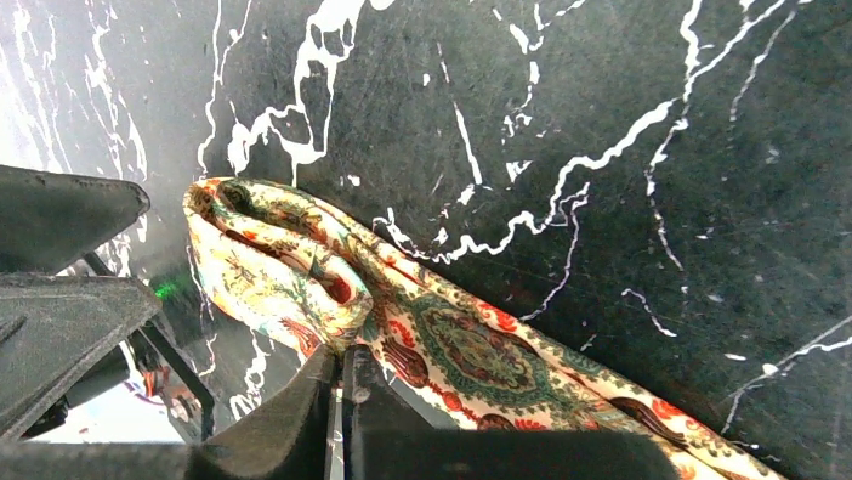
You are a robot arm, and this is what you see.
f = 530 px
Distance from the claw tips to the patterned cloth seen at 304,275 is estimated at 1 inch.
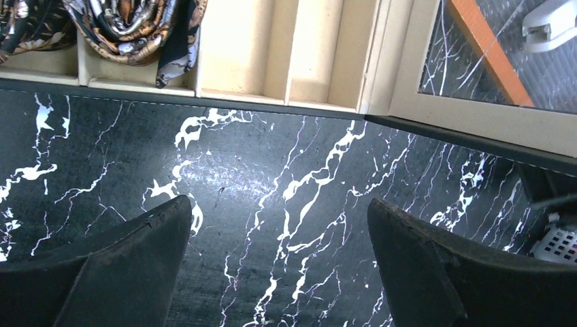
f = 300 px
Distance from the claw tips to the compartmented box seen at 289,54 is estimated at 4 inches.
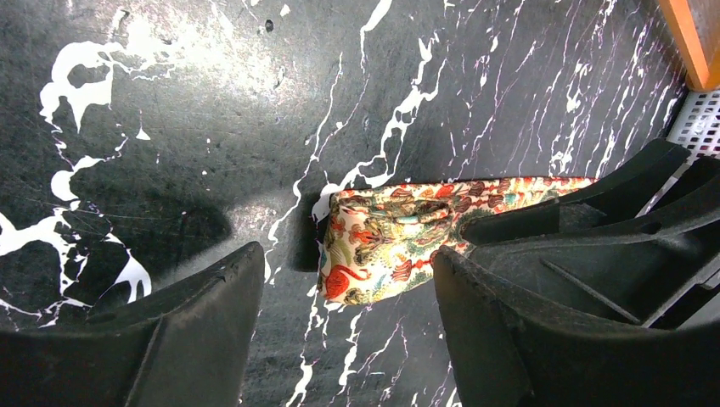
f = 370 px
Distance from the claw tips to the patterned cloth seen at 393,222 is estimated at 1 inch.
